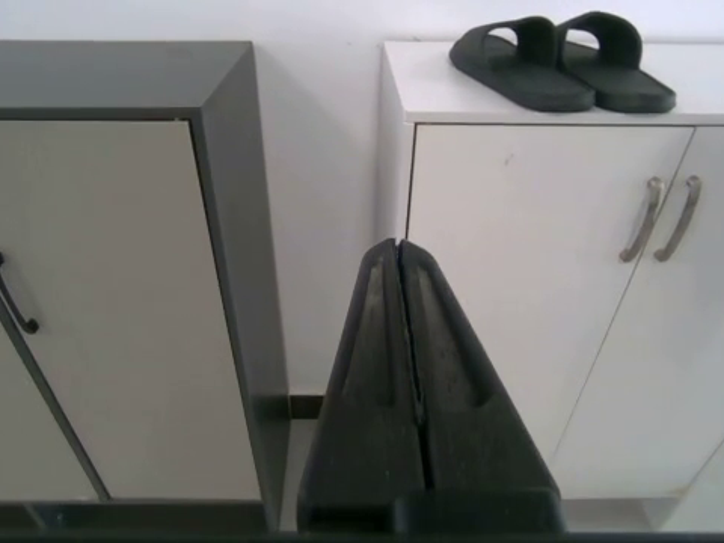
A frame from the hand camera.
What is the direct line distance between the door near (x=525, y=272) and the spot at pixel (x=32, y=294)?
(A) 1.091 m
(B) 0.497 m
(B)
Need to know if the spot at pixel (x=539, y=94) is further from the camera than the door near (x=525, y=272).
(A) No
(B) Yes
(A)
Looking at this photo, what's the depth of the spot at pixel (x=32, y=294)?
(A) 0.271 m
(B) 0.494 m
(B)
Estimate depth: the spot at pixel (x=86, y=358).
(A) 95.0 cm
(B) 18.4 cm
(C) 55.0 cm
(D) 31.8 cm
(C)
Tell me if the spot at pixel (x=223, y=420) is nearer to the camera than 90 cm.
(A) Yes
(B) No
(A)
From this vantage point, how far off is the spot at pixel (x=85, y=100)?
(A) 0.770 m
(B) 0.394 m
(B)
